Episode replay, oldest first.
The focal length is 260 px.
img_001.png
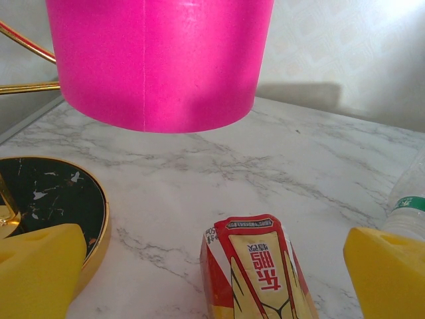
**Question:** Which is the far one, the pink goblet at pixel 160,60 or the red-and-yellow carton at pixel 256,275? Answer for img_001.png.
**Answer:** The red-and-yellow carton, by depth.

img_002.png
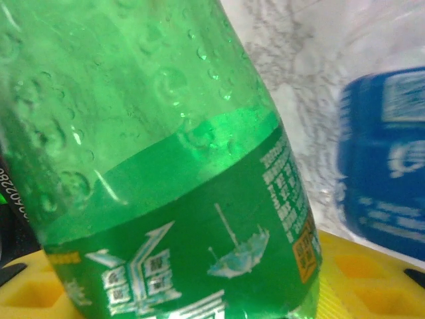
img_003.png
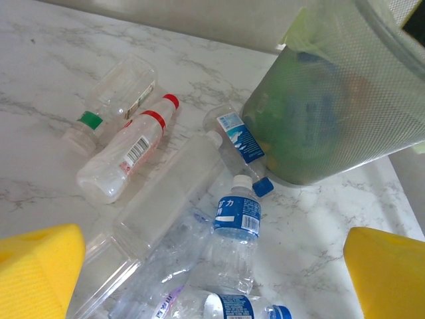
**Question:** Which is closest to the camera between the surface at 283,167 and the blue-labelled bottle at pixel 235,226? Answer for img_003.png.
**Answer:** That would be the blue-labelled bottle at pixel 235,226.

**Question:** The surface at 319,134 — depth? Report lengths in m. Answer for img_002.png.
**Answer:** About 0.113 m.

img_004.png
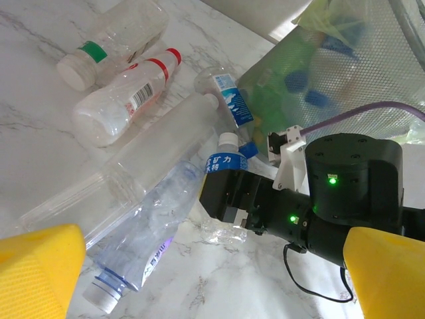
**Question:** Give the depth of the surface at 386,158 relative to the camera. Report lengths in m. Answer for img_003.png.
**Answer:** Maybe 0.650 m.

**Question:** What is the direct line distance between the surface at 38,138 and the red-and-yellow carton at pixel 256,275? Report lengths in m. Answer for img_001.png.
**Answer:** Looks like 0.280 m.

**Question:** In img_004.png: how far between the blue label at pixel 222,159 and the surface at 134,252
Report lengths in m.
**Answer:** About 0.166 m.

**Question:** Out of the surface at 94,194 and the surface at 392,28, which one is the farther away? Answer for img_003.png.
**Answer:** That's the surface at 94,194.

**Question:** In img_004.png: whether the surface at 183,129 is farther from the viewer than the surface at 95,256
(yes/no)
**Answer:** Yes.

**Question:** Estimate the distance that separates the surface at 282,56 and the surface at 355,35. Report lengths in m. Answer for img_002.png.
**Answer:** 0.030 m or so.

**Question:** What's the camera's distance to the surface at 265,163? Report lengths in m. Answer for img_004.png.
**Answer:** The surface at 265,163 sits about 0.501 m away.

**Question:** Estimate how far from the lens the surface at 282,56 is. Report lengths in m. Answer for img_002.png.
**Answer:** About 0.111 m.

